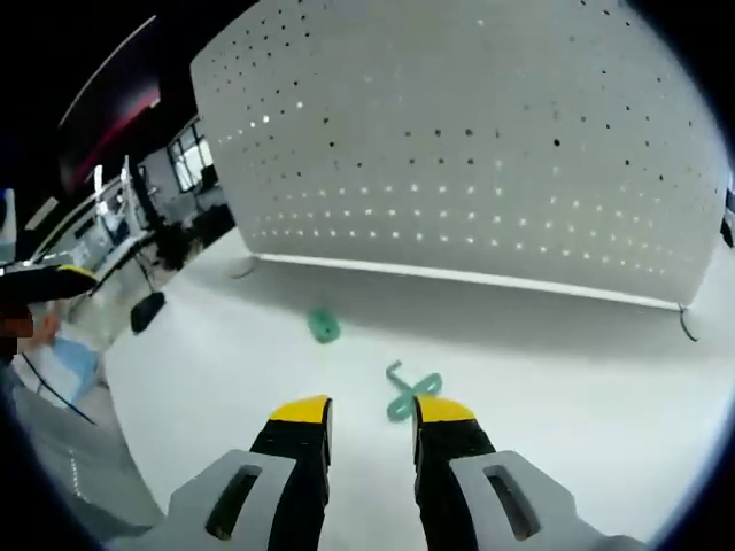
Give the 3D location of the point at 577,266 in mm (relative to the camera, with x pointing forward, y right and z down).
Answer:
(180, 207, -17)

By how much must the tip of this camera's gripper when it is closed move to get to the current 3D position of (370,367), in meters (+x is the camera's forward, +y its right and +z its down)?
(0.061, -0.013, 0.012)

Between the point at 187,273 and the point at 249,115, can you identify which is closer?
the point at 249,115

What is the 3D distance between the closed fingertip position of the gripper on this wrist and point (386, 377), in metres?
0.06

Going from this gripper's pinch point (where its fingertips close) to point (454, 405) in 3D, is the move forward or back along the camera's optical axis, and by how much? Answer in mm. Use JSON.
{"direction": "back", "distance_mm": 37}

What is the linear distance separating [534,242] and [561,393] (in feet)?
0.45

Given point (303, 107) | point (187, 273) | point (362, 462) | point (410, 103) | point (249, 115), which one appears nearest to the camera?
point (362, 462)

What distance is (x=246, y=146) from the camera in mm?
242

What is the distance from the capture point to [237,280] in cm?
34.1

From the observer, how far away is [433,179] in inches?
7.74

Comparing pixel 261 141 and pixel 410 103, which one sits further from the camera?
pixel 261 141

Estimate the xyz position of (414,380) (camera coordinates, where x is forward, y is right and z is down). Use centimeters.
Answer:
(17.2, 3.2, 7.3)

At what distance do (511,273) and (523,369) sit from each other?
10.4 cm

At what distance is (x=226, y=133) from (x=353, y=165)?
0.645 ft

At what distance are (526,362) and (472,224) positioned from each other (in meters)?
0.13

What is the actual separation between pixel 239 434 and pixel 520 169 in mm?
317

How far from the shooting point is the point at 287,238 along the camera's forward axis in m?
0.32

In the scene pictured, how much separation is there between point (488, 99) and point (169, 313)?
0.51 meters

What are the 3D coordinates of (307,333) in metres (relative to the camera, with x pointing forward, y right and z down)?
(0.231, -0.064, 0.049)

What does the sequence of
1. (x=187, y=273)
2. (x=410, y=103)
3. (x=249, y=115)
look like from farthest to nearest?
(x=187, y=273), (x=249, y=115), (x=410, y=103)

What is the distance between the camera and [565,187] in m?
0.14

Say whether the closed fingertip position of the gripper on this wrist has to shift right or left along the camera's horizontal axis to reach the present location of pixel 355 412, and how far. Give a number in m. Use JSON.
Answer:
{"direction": "left", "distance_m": 0.023}

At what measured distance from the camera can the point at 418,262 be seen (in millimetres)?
262

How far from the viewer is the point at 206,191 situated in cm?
221.8

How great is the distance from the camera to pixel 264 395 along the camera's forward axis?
0.18 m

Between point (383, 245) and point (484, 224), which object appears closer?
point (484, 224)

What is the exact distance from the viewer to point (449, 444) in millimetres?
66
